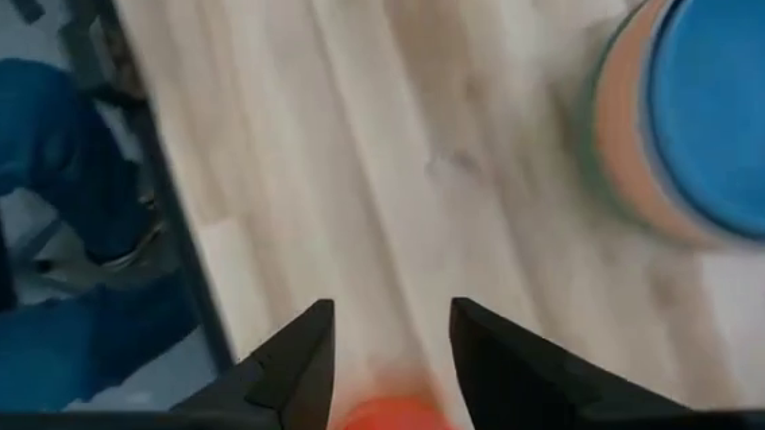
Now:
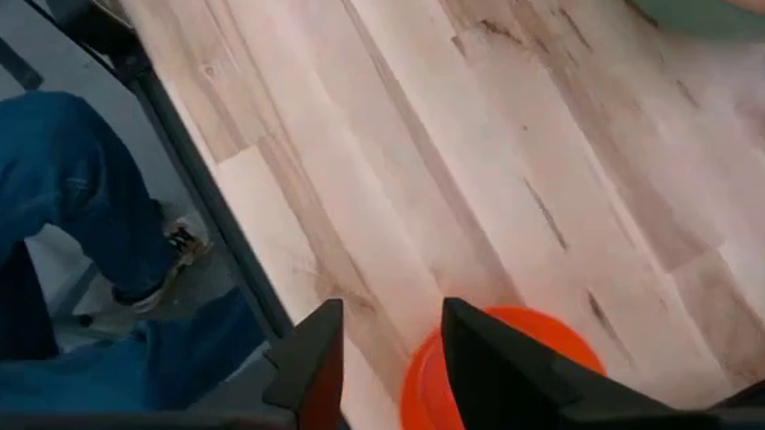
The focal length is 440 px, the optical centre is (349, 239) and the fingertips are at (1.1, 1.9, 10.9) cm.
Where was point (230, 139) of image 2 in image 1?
[216, 207]
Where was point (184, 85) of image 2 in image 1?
[184, 152]
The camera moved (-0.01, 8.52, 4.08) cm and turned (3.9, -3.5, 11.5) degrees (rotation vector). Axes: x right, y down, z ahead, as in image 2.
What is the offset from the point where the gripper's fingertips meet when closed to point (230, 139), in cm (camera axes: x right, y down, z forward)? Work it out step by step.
Match in image 1: (216, 207)
Lens distortion: small
With the camera's turn undone = (216, 207) rotated by (-3.9, 3.5, -11.5) degrees = (244, 261)
Shift in y = 261 − 139 = 122 px
Pixels from centre = 261 − 239 = 22 px
Depth = (focal length × move down − pixels from centre × move ahead) / shift = (440 × 8.52 − 22 × 4.08) / 122 = (3748.8 − 89.76) / 122 = 3659.04 / 122 = 30.0 cm
Right of the camera = (x − centre x) × depth / focal length = (230 − 349) × 30.0 / 440 = -8.1 cm
Down from the camera = (y − centre y) × depth / focal length = (139 − 239) × 30.0 / 440 = -6.8 cm
Offset = (right, down, depth) − fingertips = (-8.1, -6.8, 30.0) − (1.1, 1.9, 10.9) = (-9.2, -8.7, 19.1) cm
Between the fingers? no
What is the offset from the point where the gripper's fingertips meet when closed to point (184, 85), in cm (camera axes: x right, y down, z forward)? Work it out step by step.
Match in image 1: (184, 152)
Lens distortion: small
With the camera's turn undone = (184, 152) rotated by (-3.9, 3.5, -11.5) degrees = (205, 215)
Shift in y = 215 − 85 = 130 px
Pixels from centre = 215 − 239 = -24 px
Depth = (focal length × move down − pixels from centre × move ahead) / shift = (440 × 8.52 − (-24) × 4.08) / 130 = (3748.8 − (-97.92)) / 130 = 3846.72 / 130 = 29.6 cm
Right of the camera ≈ -11.2 cm
Down from the camera ≈ -10.5 cm
Offset = (right, down, depth) − fingertips = (-11.2, -10.5, 29.6) − (1.1, 1.9, 10.9) = (-12.3, -12.4, 18.7) cm
Between the fingers? no
